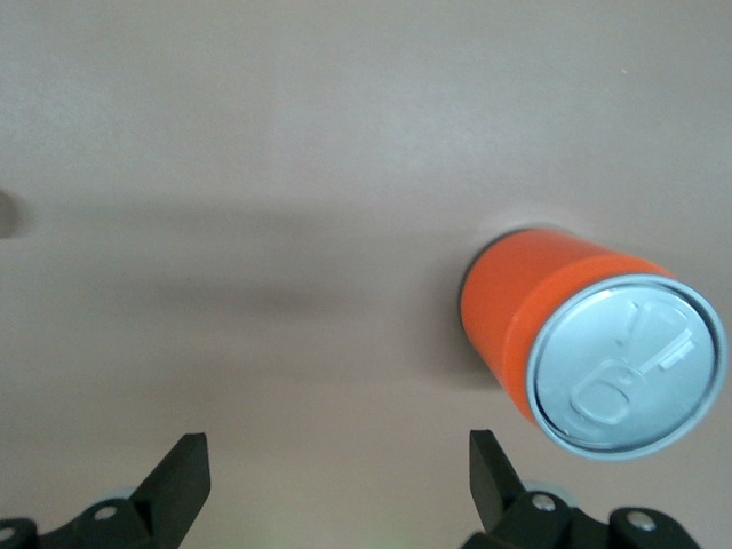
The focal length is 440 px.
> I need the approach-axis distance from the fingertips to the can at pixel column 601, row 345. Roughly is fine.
Estimated 19 cm.
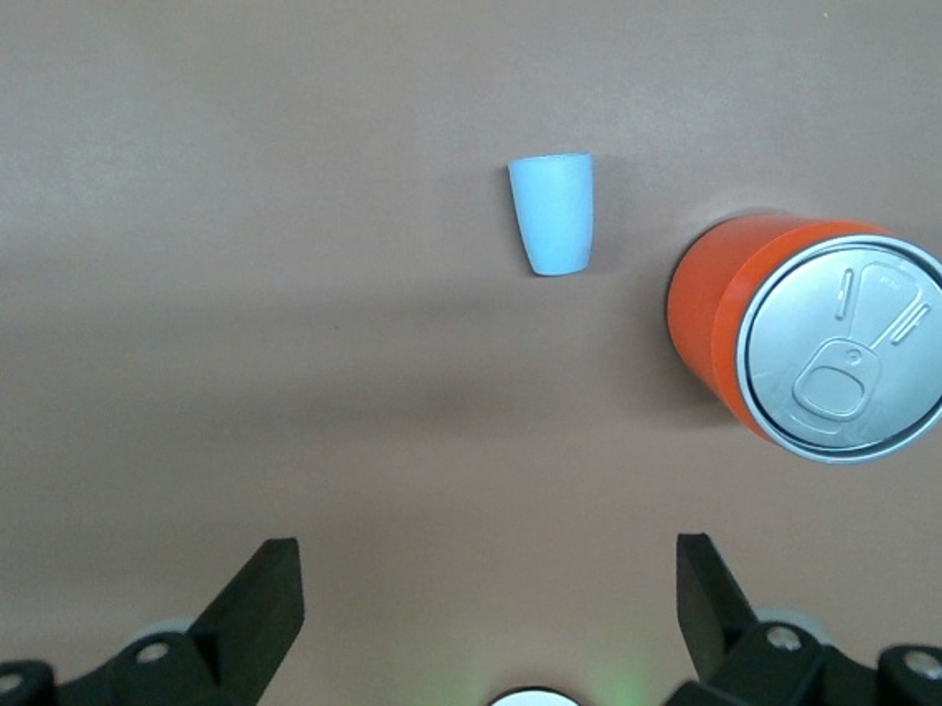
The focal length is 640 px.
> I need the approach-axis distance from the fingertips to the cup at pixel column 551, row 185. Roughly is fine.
Estimated 40 cm.
